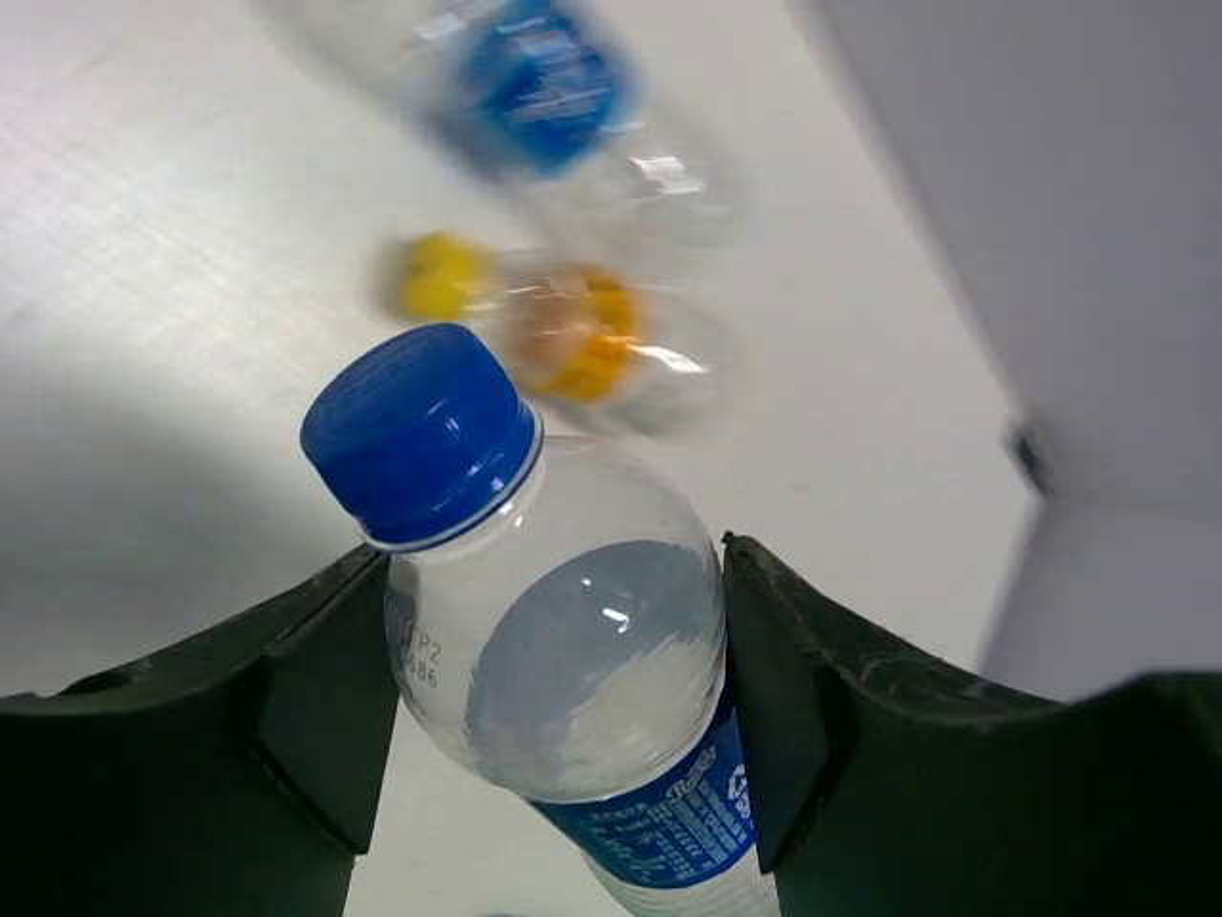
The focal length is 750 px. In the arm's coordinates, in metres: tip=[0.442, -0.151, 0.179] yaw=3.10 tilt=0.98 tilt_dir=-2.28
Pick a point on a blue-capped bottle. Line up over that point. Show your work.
Blue-capped bottle: at (573, 669)
Where the gripper would land: (569, 550)
Error right in the picture: about -0.024 m
Error up in the picture: about -0.008 m
Picture right, in the arm's axes = (cos(yaw), sin(yaw)) = (cos(3.10), sin(3.10)) = (-0.999, 0.042)
Picture up, in the arm's axes = (-sin(yaw), cos(yaw)) = (-0.042, -0.999)
Move = error right * picture right + error up * picture up = -0.024 * (-0.999, 0.042) + (-0.008) * (-0.042, -0.999) = (0.024, 0.007) m
New position = tip + move = (0.442, -0.151) + (0.024, 0.007) = (0.466, -0.144) m
Length of the move = sqrt(0.024^2 + 0.007^2) = 0.025 m
Lined up already (within 0.02 m)? 0.025 >= 0.02, so no
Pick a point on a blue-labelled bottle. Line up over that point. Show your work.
Blue-labelled bottle: at (545, 86)
Where the gripper would land: (569, 550)
Error right in the picture: about 0.087 m, after correcting for the viewing angle (in raw pixels, the point is left of the landing spot)
Error up in the picture: about 0.130 m
Picture right, in the arm's axes = (cos(yaw), sin(yaw)) = (cos(3.10), sin(3.10)) = (-0.999, 0.042)
Picture up, in the arm's axes = (-sin(yaw), cos(yaw)) = (-0.042, -0.999)
Move = error right * picture right + error up * picture up = 0.087 * (-0.999, 0.042) + 0.130 * (-0.042, -0.999) = (-0.092, -0.126) m
New position = tip + move = (0.442, -0.151) + (-0.092, -0.126) = (0.350, -0.277) m
Length of the move = sqrt((-0.092)^2 + (-0.126)^2) = 0.156 m
Lined up already (within 0.02 m)? 0.156 >= 0.02, so no
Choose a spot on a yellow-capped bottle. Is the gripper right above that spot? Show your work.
Yellow-capped bottle: at (554, 344)
Where the gripper would land: (569, 550)
Error right in the picture: about 0.090 m
Error up in the picture: about 0.038 m
Picture right, in the arm's axes = (cos(yaw), sin(yaw)) = (cos(3.10), sin(3.10)) = (-0.999, 0.042)
Picture up, in the arm's axes = (-sin(yaw), cos(yaw)) = (-0.042, -0.999)
Move = error right * picture right + error up * picture up = 0.090 * (-0.999, 0.042) + 0.038 * (-0.042, -0.999) = (-0.092, -0.034) m
New position = tip + move = (0.442, -0.151) + (-0.092, -0.034) = (0.350, -0.185) m
Length of the move = sqrt((-0.092)^2 + (-0.034)^2) = 0.098 m
Lined up (within 0.02 m)? 0.098 >= 0.02, so no
